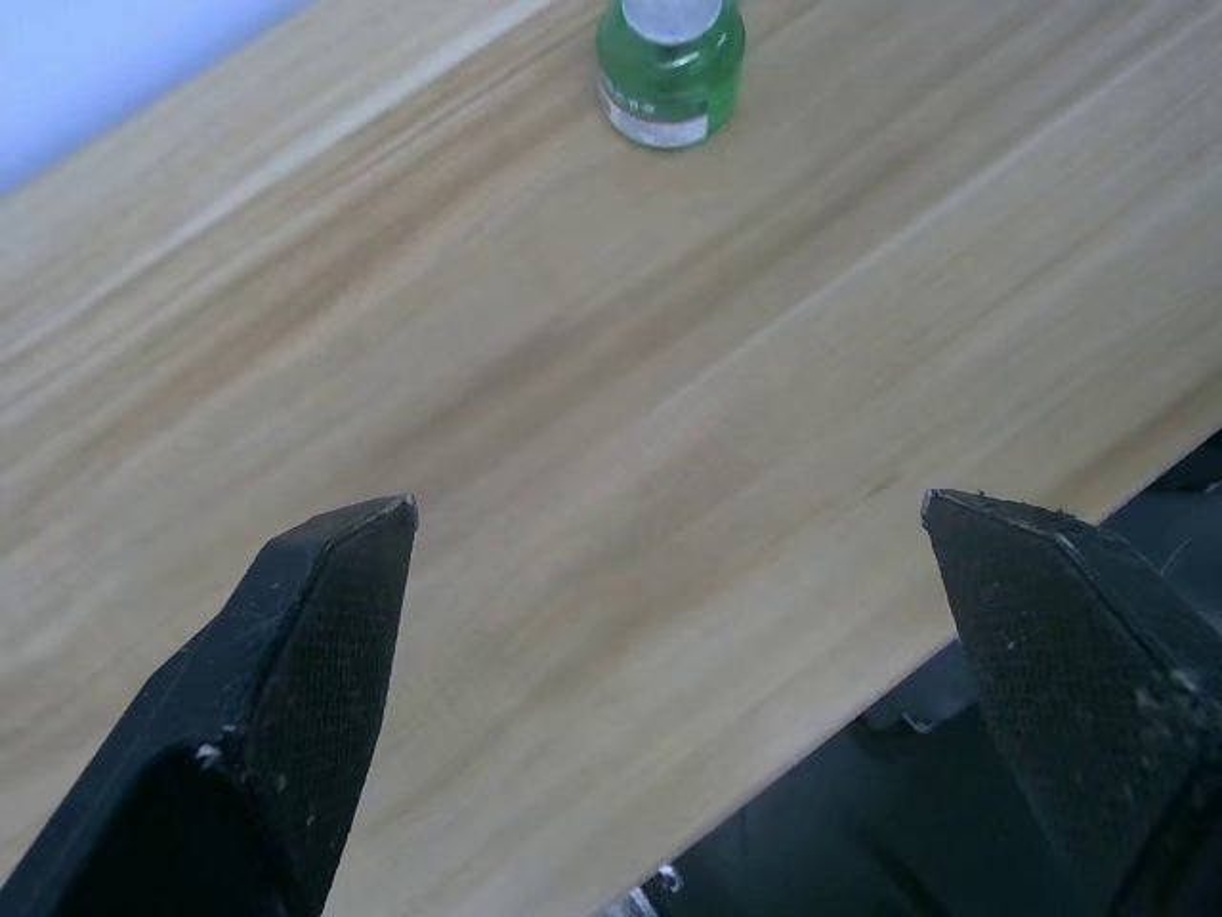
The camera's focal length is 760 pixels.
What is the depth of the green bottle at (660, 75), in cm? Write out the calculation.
Actual size ≈ 4.0 cm
Opposite edges: (598, 75), (737, 75)
Size in pixels = 737 - 598 = 139 px
Depth = focal length · actual size / size in pixels = 760 · 4.0 / 139 = 21.9 cm
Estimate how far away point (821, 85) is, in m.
0.25
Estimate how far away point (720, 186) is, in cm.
24.2
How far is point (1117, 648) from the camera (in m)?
0.07
